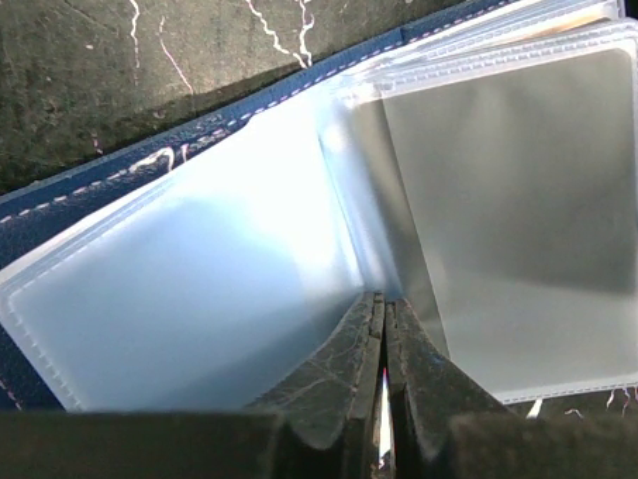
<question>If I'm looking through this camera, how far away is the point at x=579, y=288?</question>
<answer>Around 0.134 m.</answer>
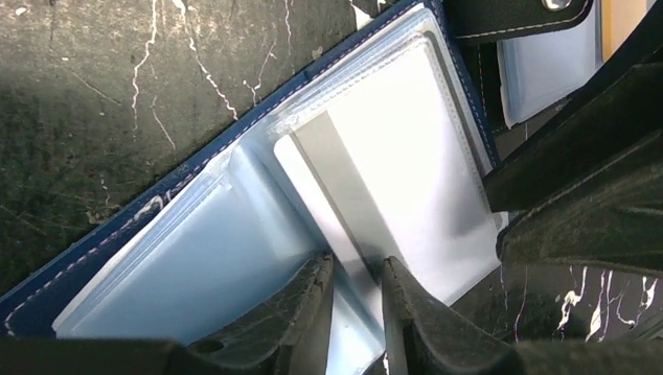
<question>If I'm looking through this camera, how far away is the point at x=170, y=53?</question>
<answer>Around 0.119 m.</answer>
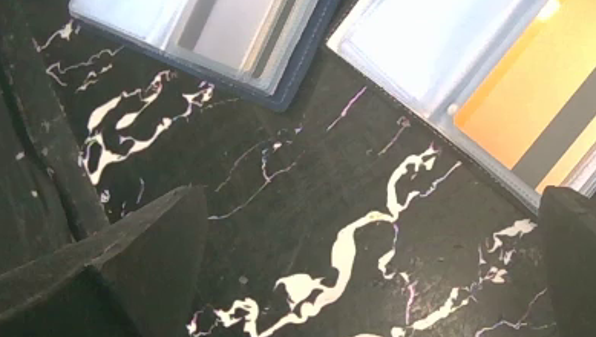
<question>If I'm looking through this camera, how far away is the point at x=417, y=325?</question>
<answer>Around 0.286 m.</answer>
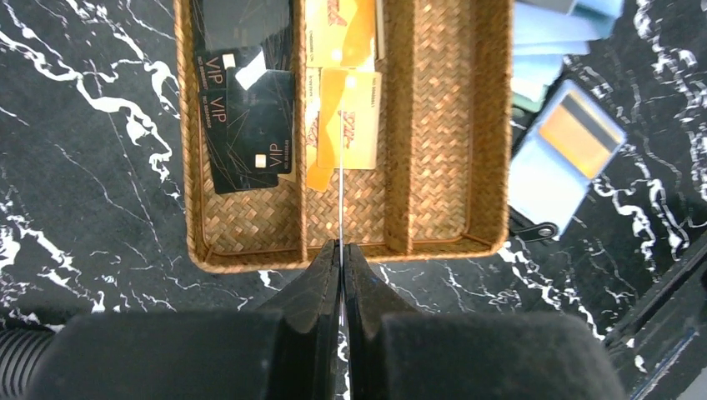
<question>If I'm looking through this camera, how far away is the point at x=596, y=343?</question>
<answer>Around 0.032 m.</answer>
